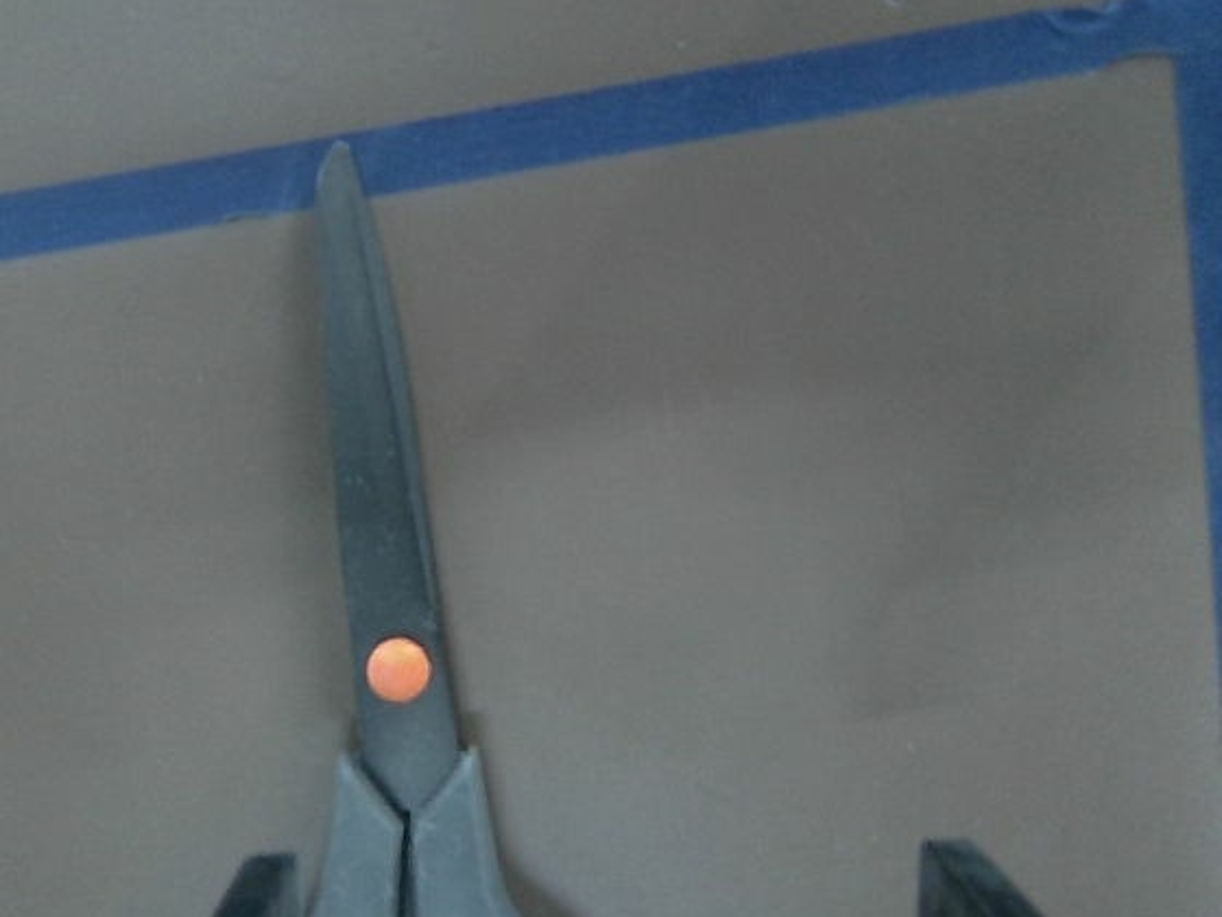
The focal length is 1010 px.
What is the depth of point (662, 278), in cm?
15.8
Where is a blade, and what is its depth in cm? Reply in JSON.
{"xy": [409, 739], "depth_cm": 16.4}
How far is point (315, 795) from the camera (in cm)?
17.2
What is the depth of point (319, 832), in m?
0.173
